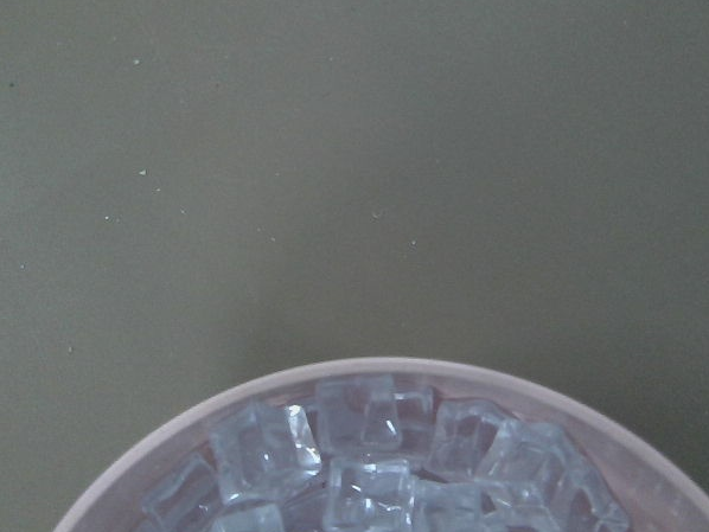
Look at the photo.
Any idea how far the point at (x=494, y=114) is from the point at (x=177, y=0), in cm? about 14.7cm
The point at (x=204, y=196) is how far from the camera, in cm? about 23.6cm
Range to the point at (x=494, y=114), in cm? about 22.8cm
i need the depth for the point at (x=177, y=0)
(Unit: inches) about 9.5in
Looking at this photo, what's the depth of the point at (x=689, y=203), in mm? about 220mm
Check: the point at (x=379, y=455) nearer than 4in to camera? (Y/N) N
